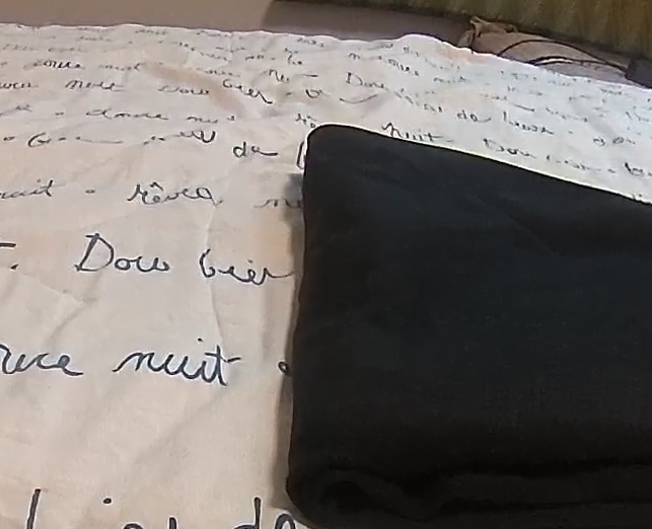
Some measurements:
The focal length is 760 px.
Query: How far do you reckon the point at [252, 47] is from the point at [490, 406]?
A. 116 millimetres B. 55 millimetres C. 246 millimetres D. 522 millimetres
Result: D
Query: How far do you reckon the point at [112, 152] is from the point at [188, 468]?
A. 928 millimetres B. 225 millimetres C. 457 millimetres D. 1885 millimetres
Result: B
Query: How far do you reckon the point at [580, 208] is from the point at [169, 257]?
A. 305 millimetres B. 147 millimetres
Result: B
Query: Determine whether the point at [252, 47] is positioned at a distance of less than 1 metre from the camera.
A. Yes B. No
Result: A
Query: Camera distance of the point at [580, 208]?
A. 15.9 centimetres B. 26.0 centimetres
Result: B
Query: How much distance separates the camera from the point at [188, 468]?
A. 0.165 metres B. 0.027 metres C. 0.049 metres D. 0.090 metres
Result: A
